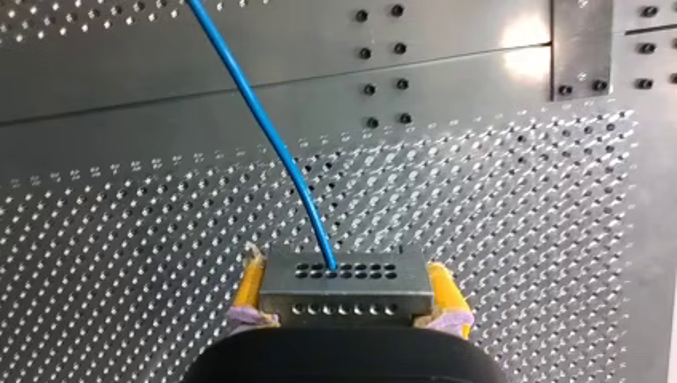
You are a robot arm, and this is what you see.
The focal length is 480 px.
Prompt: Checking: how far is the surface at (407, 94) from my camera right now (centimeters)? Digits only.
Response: 43.2

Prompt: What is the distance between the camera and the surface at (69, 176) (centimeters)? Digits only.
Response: 45.9

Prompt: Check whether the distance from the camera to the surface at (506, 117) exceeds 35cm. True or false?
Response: True

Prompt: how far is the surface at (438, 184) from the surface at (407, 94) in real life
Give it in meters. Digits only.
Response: 0.089

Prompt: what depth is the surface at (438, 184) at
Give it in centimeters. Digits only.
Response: 45.7

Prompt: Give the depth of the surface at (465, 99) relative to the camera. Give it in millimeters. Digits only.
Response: 433

